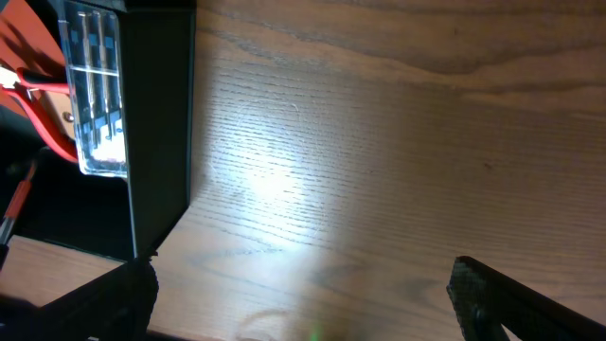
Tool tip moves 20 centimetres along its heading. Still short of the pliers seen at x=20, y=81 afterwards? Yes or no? no
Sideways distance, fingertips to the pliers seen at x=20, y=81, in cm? left 20.7 centimetres
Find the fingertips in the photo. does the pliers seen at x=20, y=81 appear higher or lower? higher
